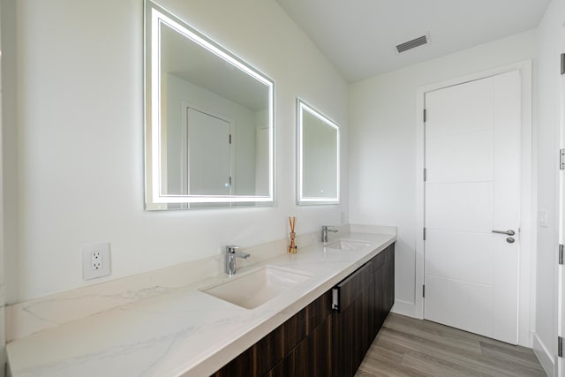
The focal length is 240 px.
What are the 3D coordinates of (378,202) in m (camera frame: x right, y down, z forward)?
(1.08, 0.16, 2.76)

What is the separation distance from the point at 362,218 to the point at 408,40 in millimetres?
1811

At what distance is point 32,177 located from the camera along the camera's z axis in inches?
28.5

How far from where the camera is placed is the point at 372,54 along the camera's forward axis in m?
2.40

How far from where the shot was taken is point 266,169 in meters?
1.66

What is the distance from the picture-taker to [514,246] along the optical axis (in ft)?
6.82

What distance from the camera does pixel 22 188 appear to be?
27.9 inches

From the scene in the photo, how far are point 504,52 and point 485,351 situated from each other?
2.53 metres

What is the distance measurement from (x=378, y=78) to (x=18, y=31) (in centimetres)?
291

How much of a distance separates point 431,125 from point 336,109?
0.96 metres

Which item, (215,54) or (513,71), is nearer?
(215,54)

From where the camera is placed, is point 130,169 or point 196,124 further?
point 196,124

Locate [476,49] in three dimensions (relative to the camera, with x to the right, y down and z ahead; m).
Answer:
(1.81, -1.29, 2.28)

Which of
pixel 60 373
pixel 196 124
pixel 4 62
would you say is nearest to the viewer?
pixel 60 373

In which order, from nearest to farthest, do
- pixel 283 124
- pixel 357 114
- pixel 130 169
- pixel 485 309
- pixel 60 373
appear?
pixel 60 373, pixel 130 169, pixel 283 124, pixel 485 309, pixel 357 114

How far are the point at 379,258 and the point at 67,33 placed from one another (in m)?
2.24

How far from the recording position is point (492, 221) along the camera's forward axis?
7.13 feet

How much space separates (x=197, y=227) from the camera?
119 centimetres

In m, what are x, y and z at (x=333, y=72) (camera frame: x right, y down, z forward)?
(0.54, -1.24, 2.63)

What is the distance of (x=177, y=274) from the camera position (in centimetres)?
107

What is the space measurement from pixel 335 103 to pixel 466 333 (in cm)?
254

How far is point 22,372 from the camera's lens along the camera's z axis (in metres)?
0.56
